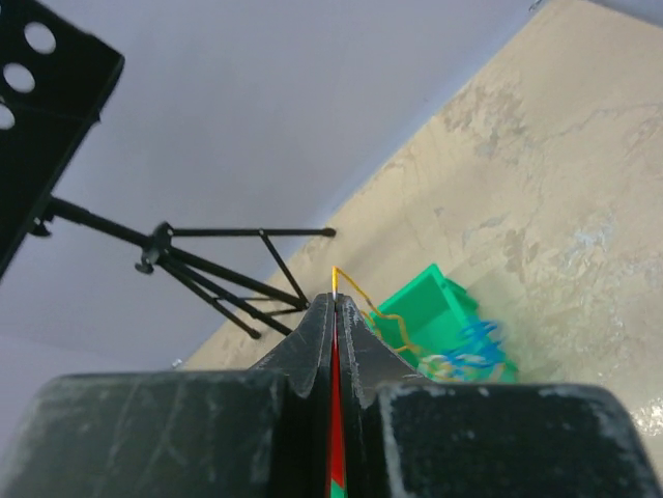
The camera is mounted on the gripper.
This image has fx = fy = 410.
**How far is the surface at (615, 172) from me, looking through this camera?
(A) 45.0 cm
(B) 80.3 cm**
A

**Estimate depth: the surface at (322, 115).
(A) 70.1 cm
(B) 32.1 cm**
A

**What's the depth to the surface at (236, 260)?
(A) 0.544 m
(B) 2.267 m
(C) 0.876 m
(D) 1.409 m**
C

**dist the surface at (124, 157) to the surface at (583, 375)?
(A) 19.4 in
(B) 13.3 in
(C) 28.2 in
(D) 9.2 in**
C

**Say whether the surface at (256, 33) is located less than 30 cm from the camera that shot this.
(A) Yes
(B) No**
B

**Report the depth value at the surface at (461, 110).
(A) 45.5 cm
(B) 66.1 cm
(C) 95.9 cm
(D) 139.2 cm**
B

